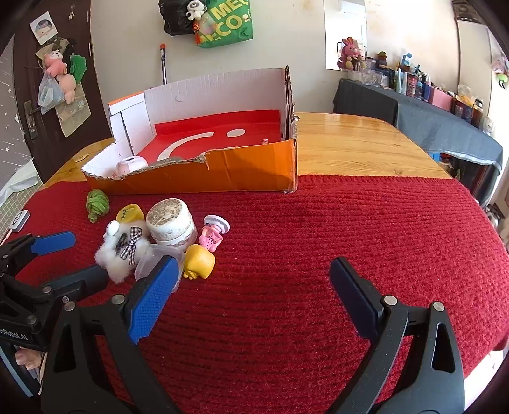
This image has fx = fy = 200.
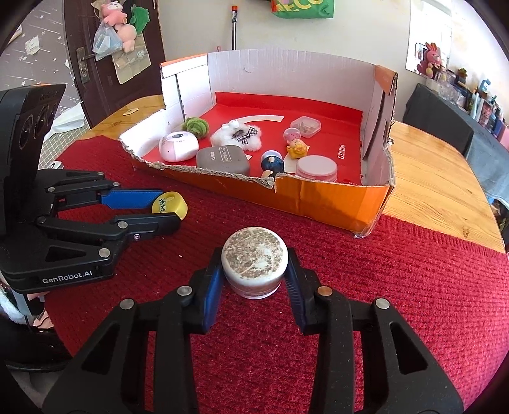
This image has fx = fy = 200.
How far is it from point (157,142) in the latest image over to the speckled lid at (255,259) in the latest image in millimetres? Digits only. 236
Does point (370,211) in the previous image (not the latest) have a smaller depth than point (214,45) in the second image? yes
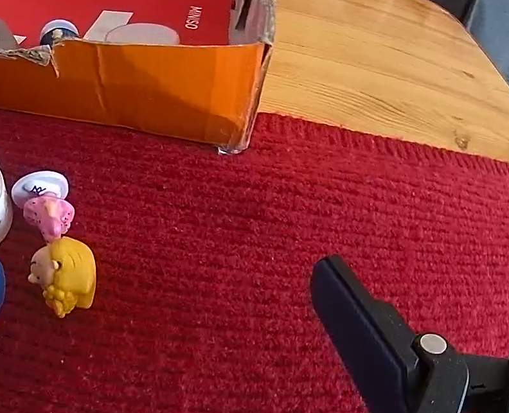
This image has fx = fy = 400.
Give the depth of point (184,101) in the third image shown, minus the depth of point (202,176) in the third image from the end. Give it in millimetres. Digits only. -31
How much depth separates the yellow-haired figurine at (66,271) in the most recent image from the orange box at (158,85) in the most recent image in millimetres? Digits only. 29
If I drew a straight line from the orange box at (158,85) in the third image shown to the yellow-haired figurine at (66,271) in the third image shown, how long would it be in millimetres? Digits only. 72
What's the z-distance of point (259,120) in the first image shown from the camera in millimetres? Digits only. 335
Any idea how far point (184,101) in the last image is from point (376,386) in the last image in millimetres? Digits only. 114
